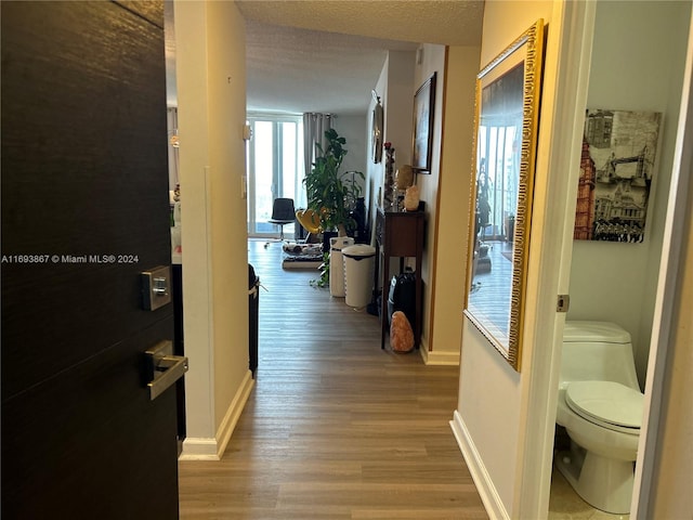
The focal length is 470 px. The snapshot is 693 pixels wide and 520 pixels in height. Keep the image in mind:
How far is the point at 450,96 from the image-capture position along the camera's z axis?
3.16m

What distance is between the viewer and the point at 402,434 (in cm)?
246

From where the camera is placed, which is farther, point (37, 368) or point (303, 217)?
point (303, 217)

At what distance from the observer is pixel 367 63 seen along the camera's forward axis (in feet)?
15.5

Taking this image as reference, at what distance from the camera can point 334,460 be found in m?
2.22

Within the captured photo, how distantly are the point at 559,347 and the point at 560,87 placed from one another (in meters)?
0.81

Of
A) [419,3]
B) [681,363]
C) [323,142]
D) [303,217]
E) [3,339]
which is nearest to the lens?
[3,339]

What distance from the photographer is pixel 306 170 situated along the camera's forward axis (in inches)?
358

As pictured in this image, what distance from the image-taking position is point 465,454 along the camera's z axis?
226cm

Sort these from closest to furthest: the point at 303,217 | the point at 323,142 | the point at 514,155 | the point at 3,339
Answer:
the point at 3,339, the point at 514,155, the point at 303,217, the point at 323,142

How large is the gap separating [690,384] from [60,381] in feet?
3.66

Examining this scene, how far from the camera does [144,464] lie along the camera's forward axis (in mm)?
1014

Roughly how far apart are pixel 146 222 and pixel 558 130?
3.85 feet

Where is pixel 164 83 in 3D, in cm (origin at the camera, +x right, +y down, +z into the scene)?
(-39, -38, 102)

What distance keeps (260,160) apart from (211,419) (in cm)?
790

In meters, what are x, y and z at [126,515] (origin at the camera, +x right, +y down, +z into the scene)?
(-0.44, 0.51, 0.95)

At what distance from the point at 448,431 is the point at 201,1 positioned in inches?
91.5

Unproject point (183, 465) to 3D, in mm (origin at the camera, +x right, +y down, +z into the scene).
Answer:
(-739, 931, 2154)

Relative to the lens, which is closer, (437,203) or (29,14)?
(29,14)

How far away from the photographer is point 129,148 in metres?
0.90

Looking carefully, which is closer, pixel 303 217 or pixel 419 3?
pixel 419 3

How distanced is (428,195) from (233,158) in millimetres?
1693

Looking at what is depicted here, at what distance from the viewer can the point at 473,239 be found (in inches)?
87.0
